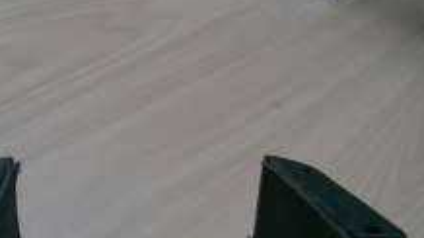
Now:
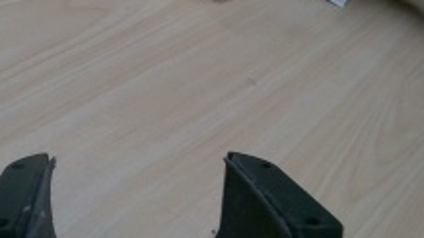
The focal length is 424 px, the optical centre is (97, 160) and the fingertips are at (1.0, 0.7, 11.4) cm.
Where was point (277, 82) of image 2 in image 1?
[302, 105]
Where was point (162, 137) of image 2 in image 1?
[193, 154]
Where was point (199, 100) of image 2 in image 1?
[228, 120]
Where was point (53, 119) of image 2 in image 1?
[89, 133]
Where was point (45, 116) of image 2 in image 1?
[82, 129]
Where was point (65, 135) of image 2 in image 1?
[100, 149]
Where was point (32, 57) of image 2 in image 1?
[70, 73]
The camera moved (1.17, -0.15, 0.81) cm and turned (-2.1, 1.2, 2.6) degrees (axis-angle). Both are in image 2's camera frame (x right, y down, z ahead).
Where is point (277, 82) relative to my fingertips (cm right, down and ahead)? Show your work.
Same point in image 1: (302, 105)
Lens distortion: small, but the point shifts too little to triangulate reliably
Estimated depth ~ 25.4 cm
Right of the camera = (x - centre x) * depth / focal length = (277 - 97) * 25.4 / 424 = 10.8 cm
Down from the camera = (y - centre y) * depth / focal length = (82 - 160) * 25.4 / 424 = -4.7 cm
Offset = (right, down, depth) - fingertips = (10.8, -4.7, 25.4) - (1.0, 0.7, 11.4) = (9.8, -5.4, 14.0) cm
Between the fingers? no
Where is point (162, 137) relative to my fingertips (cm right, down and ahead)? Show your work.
Same point in image 1: (193, 154)
Lens distortion: small
With the camera's turn undone = (193, 154) rotated by (2.1, -1.2, -2.6) degrees = (183, 134)
Shift in x = 183 - 162 = 21 px
Pixels from centre = 183 - 97 = 86 px
Depth = (focal length * move right - pixels from centre * move ahead) / shift = (424 * 1.17 - 86 * 0.81) / 21 = (496.08 - 69.66) / 21 = 426.42 / 21 = 20.3 cm
Right of the camera = (x - centre x) * depth / focal length = (162 - 97) * 20.3 / 424 = 3.1 cm
Down from the camera = (y - centre y) * depth / focal length = (137 - 160) * 20.3 / 424 = -1.1 cm
Offset = (right, down, depth) - fingertips = (3.1, -1.1, 20.3) - (1.0, 0.7, 11.4) = (2.1, -1.8, 8.9) cm
Between the fingers? no
